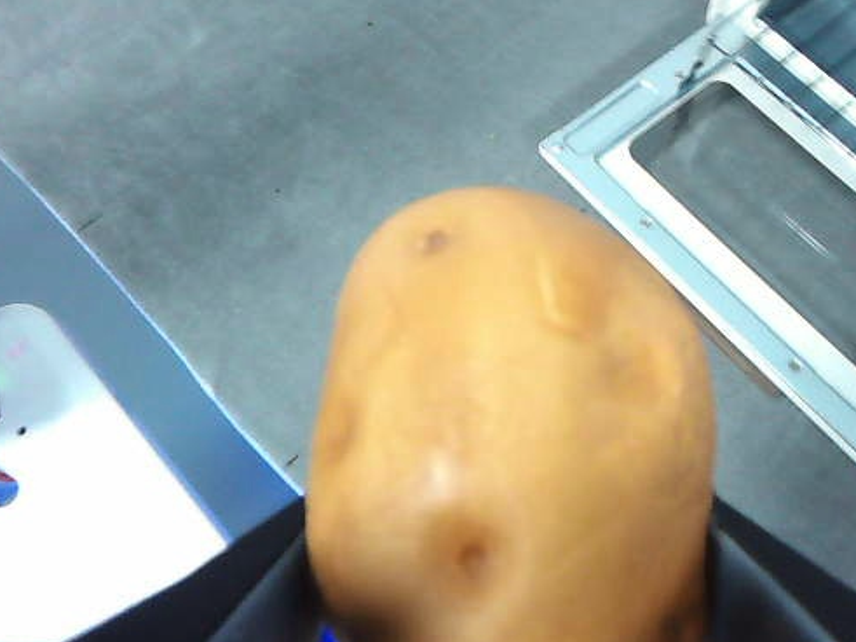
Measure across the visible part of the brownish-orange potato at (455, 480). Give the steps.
Physical size ≈ 5.3 cm
Edge pixels: (311, 472), (709, 495)
Apparent size = √((709 − 311)² + (495 − 472)²) = 399 px
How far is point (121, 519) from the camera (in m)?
0.470
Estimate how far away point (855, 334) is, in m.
0.498
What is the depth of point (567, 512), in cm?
8.7
